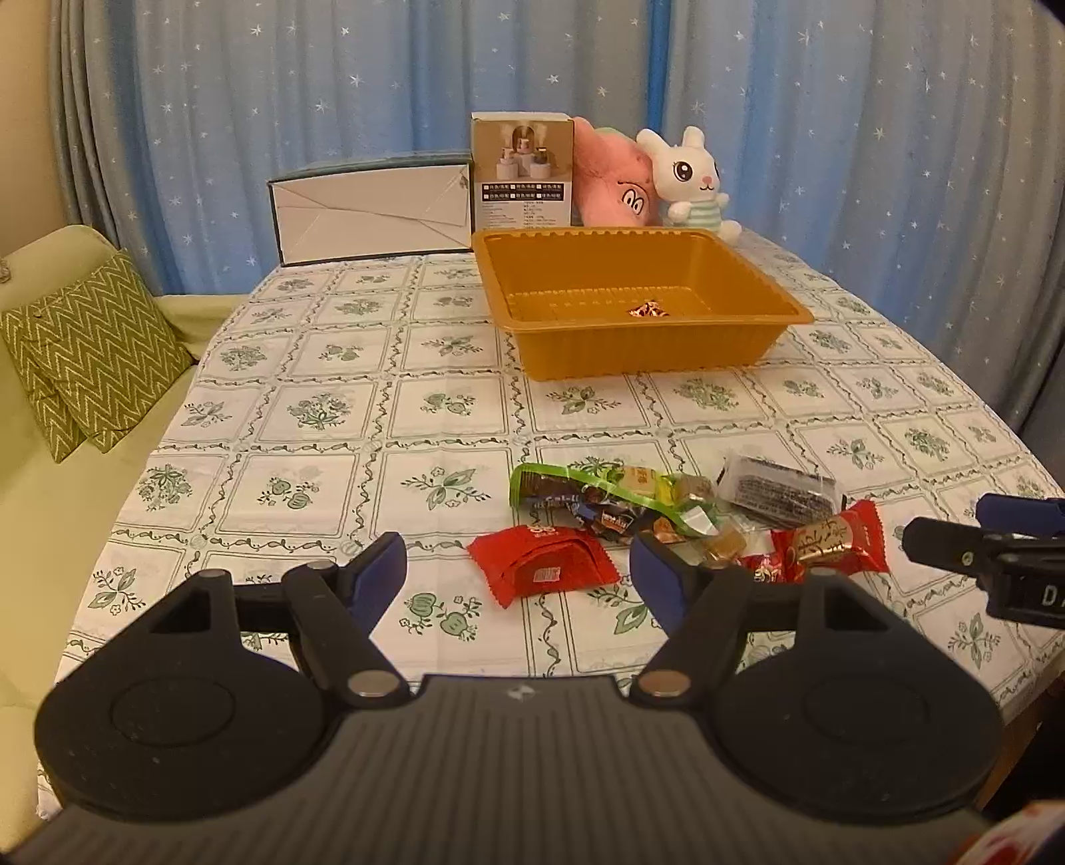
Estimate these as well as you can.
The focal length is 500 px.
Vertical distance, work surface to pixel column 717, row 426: 0.0 in
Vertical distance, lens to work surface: 8.5 in
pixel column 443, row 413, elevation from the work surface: 0.0 in
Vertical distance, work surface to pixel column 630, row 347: 1.3 in
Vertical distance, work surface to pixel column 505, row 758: 6.2 in
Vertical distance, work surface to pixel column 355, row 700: 6.0 in
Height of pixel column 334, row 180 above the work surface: 4.4 in
